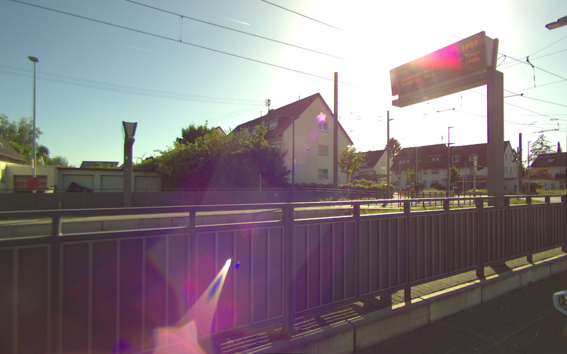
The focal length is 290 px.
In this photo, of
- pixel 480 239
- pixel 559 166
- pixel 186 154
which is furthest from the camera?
pixel 559 166

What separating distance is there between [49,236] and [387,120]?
1286 inches

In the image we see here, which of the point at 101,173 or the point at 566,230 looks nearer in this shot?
the point at 566,230

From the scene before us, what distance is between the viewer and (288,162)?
3244cm

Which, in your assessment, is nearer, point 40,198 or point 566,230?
point 566,230

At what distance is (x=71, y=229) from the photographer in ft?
27.7

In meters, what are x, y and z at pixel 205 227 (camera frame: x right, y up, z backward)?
(-2.43, -1.39, -8.75)

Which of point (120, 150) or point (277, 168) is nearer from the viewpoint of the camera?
point (120, 150)

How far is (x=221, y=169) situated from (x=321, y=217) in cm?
1400

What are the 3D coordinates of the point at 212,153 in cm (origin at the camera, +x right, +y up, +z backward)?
(-581, 193, -2299)

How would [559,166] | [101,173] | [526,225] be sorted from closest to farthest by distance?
[526,225]
[101,173]
[559,166]

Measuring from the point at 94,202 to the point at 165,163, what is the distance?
41.7ft

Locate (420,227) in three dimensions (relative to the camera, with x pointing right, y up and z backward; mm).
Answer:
(1442, -495, -3104)

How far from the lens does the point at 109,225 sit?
29.3 ft

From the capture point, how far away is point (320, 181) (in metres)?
29.4

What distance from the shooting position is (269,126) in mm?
35701

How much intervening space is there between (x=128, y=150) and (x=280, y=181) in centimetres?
1582

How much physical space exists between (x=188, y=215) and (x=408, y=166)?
246ft

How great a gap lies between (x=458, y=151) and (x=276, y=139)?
180ft

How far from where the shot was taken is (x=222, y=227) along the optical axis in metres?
8.70

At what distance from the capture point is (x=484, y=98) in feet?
13.6

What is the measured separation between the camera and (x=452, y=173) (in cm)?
5782

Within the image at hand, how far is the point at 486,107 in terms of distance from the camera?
13.6 feet
